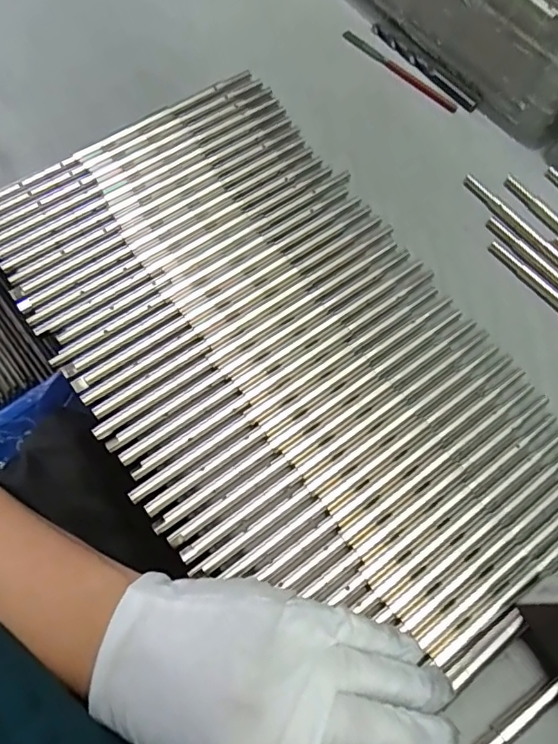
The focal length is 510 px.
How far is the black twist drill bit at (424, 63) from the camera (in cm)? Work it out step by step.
Endpoints: (374, 23), (475, 108)
Actual span ≈ 10.1 cm
Apparent span = √((475 - 374)² + (108 - 23)²) = 132 px
Distance from the camera = focal length · actual span / apparent span = 510 · 10.1 / 132 = 39.0 cm
